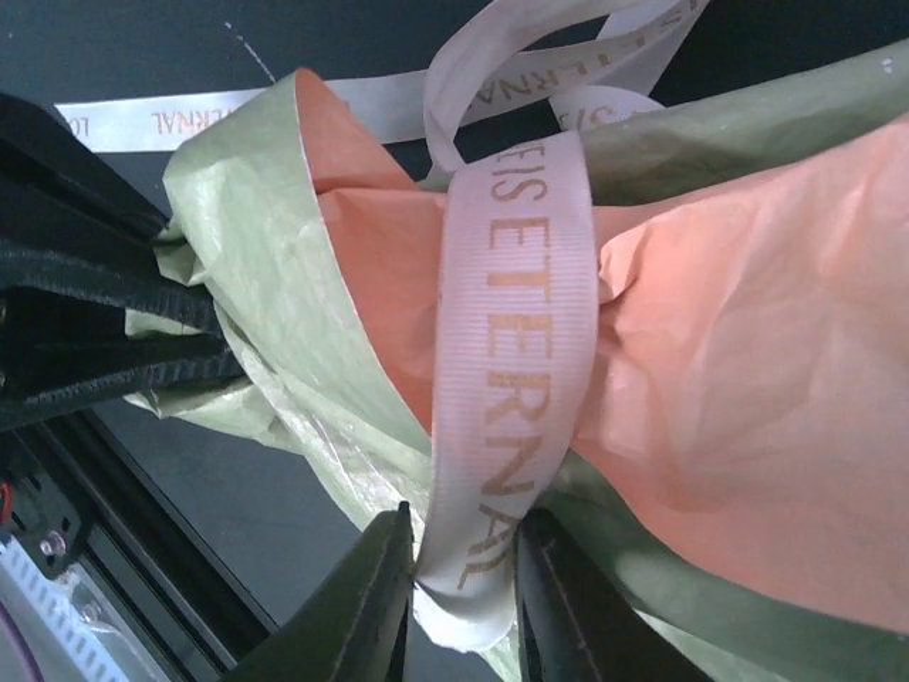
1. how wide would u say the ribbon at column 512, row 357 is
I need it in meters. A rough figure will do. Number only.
0.02
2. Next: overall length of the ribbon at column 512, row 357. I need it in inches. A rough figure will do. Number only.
4
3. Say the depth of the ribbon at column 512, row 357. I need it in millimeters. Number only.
74
